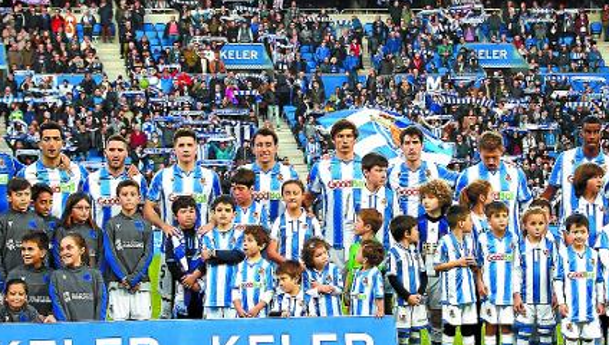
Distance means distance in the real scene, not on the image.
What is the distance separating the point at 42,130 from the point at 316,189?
2.44 metres

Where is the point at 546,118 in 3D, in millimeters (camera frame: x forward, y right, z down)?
(39767, 5727, -1275)

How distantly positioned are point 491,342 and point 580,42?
33.5m

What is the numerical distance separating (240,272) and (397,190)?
1847 mm

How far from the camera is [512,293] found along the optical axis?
44.8ft

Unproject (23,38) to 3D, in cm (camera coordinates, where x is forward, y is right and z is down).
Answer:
(4338, -721, -345)

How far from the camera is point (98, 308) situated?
1331 centimetres

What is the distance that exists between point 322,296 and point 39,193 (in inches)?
96.0

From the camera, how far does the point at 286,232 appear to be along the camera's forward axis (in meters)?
14.3

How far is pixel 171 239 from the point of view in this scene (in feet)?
46.0

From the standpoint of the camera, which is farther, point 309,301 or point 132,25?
point 132,25

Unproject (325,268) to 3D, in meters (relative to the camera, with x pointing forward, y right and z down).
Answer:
(13.75, 0.17, 0.78)

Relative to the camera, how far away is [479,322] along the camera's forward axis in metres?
13.8

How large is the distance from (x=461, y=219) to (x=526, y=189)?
1240 millimetres

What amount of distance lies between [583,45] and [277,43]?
843cm

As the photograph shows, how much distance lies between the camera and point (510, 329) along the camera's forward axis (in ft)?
45.5

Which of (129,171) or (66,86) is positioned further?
(66,86)

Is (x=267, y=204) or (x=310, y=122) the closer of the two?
(x=267, y=204)

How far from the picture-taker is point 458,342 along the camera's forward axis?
16.7 meters

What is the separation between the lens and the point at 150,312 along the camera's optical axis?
14086 mm

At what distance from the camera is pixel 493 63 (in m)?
45.8
